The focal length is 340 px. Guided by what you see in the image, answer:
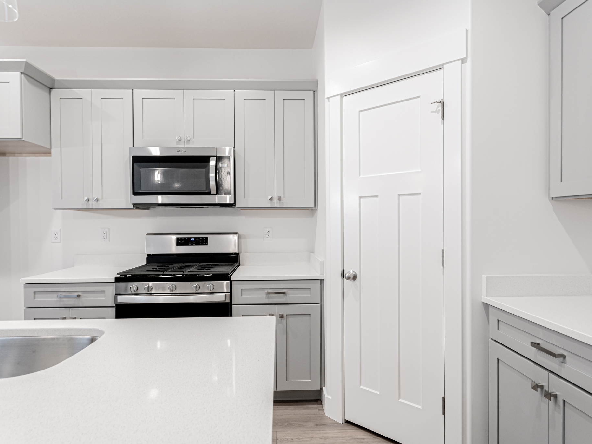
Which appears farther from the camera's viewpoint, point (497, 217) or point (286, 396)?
point (286, 396)

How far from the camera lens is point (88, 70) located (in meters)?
2.72

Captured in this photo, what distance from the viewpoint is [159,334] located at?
3.43ft

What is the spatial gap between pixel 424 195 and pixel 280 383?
1.53 metres

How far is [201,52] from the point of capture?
9.11ft

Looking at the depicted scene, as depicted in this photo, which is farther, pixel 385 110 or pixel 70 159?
pixel 70 159

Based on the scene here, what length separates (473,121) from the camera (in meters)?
1.56

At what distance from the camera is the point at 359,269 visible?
197 centimetres

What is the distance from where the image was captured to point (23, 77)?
2.21 m

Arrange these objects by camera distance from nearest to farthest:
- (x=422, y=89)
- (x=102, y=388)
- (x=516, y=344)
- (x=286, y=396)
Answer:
(x=102, y=388), (x=516, y=344), (x=422, y=89), (x=286, y=396)

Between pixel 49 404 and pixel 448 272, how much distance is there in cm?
157

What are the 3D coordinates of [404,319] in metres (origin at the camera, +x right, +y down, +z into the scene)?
(0.58, 0.52, 1.81)

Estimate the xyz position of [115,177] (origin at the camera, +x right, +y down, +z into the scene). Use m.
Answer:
(-1.34, -0.33, 2.48)

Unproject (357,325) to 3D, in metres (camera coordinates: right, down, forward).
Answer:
(0.36, 0.61, 1.98)

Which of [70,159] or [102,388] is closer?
[102,388]

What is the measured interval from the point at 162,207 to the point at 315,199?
1210 mm

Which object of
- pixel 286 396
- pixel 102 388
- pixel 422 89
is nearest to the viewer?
pixel 102 388

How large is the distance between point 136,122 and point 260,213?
116cm

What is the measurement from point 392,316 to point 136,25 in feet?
8.60

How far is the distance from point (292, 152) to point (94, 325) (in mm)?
1793

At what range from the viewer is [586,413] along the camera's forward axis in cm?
106

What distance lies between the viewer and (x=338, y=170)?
6.61 ft

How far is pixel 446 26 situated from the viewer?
1.64 meters
